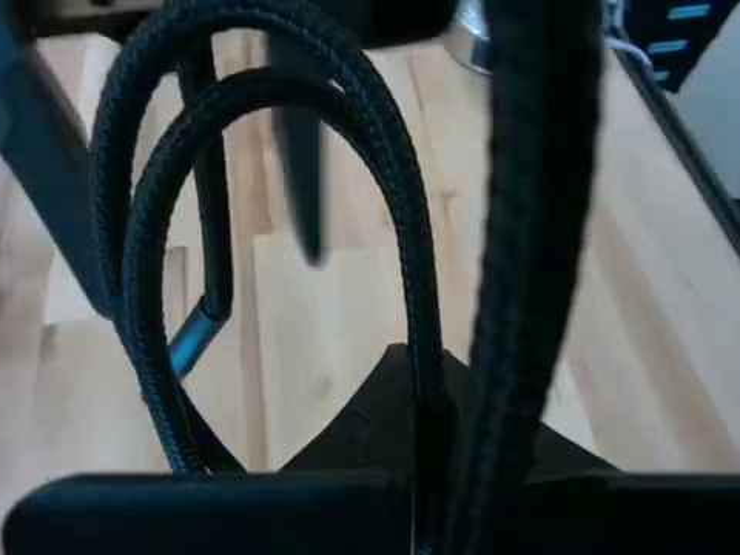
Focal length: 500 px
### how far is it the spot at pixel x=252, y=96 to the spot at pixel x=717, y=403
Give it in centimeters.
30.7

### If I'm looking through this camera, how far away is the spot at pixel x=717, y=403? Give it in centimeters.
27.7

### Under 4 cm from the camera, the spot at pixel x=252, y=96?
nope

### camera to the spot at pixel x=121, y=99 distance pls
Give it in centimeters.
7.8

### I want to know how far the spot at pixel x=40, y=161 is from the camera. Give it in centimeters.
9.9

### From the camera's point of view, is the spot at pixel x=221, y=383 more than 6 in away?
yep

